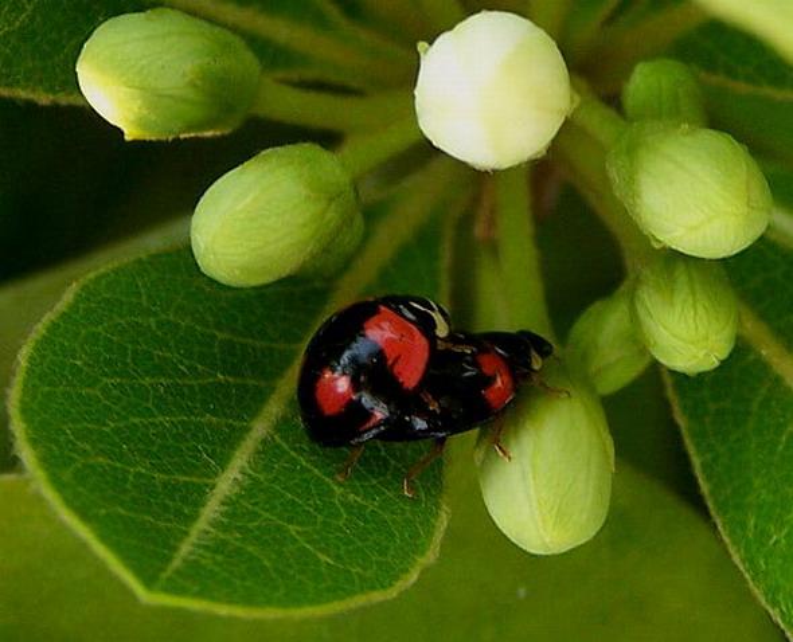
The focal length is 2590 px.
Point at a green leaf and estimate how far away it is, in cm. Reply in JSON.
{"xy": [226, 427], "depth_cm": 9.4}
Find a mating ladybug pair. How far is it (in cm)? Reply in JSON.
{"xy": [407, 376], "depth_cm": 9.0}
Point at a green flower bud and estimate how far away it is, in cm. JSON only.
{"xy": [550, 468], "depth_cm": 9.0}
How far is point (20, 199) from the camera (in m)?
0.120
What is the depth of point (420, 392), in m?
0.091
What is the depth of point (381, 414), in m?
0.091
